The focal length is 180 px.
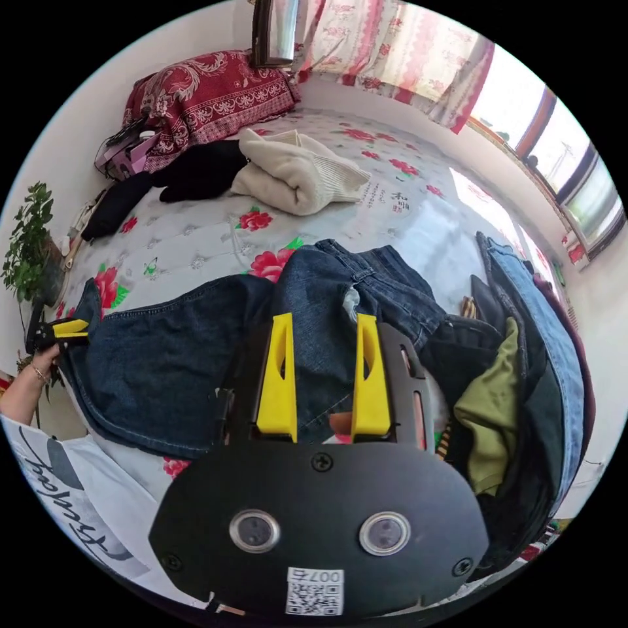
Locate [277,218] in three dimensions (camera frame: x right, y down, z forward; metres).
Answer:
(-0.088, -0.238, 0.383)

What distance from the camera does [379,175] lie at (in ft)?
1.651

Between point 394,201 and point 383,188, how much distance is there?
0.070 metres

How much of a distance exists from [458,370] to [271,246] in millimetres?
431

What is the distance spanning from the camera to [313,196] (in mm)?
326

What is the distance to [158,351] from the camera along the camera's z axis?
0.252 metres

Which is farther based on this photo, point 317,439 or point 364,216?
point 364,216

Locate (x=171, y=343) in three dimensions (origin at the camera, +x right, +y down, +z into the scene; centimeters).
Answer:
(-24.9, 3.8, 25.8)

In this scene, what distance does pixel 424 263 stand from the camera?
0.378m

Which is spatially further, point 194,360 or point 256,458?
point 194,360

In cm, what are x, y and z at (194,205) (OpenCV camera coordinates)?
(-33.8, -32.4, 38.8)

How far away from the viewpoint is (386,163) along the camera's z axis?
555 mm

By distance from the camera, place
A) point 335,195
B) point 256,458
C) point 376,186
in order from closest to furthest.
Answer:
point 256,458, point 335,195, point 376,186

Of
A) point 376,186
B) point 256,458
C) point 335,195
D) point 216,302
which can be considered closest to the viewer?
point 256,458

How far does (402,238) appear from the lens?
39.9cm

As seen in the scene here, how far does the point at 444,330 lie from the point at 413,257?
189 millimetres

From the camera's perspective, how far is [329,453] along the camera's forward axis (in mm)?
47

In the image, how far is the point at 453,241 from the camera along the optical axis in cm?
42.7

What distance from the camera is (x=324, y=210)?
40.6 cm

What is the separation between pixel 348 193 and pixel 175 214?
1.565ft

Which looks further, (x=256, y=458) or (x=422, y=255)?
(x=422, y=255)

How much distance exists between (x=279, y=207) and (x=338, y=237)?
0.530 feet

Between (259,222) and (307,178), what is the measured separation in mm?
147
